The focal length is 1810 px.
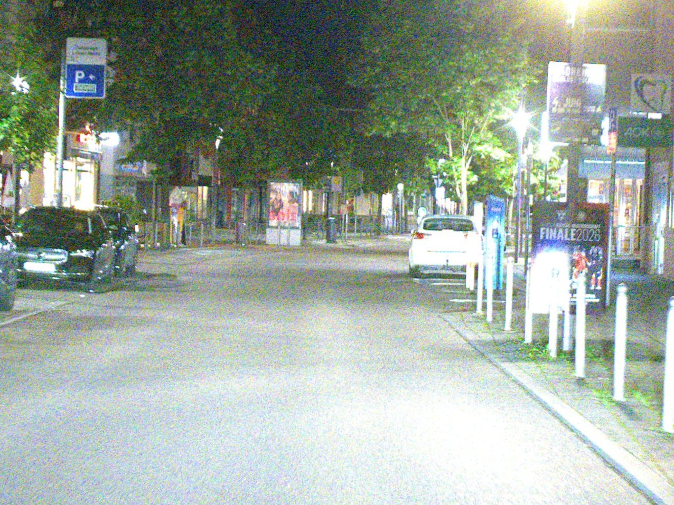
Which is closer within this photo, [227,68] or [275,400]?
[275,400]

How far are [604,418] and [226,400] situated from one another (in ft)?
9.90

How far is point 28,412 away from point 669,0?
1380 inches

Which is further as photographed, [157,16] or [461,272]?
[157,16]

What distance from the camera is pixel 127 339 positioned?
20.4m

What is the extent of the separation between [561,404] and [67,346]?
22.4 ft

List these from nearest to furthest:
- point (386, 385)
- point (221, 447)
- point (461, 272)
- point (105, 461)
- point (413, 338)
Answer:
point (105, 461), point (221, 447), point (386, 385), point (413, 338), point (461, 272)

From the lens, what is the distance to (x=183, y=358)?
18244 millimetres

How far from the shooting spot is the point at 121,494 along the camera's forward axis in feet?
31.0

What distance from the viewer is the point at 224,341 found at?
68.2 feet

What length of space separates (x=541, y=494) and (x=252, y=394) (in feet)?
17.3

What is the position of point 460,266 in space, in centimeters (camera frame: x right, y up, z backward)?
(277, -31, -4065)

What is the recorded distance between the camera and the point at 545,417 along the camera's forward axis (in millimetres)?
13711

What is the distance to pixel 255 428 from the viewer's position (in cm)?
1246

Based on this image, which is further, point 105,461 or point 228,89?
point 228,89

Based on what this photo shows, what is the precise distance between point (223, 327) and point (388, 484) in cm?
1303

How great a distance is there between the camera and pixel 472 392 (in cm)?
1551

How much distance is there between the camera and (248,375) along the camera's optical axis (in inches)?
644

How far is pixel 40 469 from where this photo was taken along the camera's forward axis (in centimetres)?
1029

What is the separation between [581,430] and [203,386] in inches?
152

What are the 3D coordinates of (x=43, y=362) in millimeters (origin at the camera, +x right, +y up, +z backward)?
(-2801, -1047, -17251)

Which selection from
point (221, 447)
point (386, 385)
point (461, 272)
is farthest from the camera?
point (461, 272)

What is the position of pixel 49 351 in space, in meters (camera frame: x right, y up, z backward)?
(-2.95, -1.01, -18.55)
